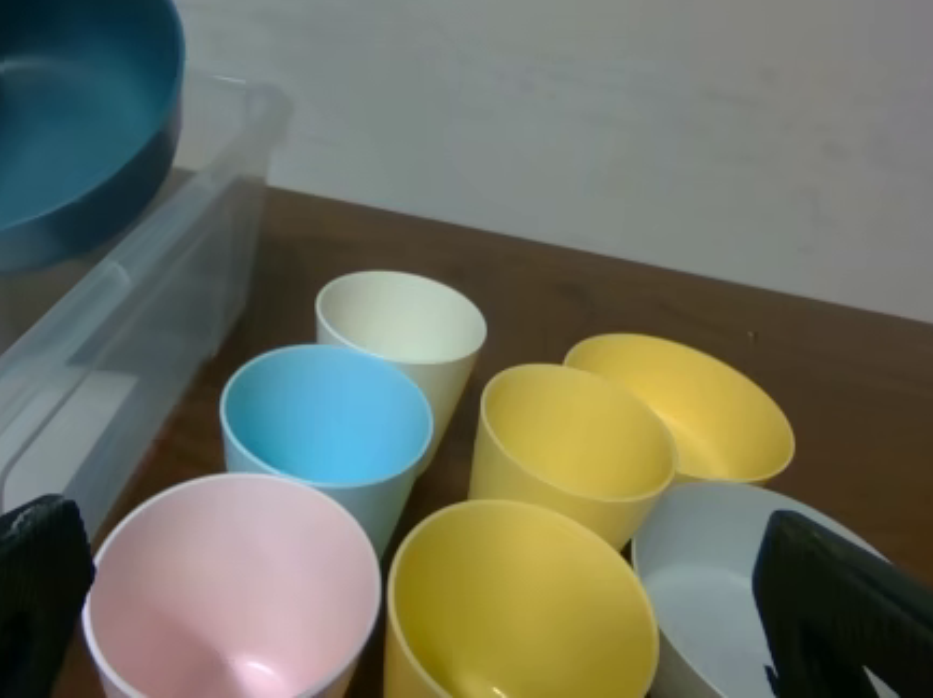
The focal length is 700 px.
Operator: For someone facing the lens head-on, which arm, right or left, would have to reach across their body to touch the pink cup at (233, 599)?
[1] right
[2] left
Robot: 2
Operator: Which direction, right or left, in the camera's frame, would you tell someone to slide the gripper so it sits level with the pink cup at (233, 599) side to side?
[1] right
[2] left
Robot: 2
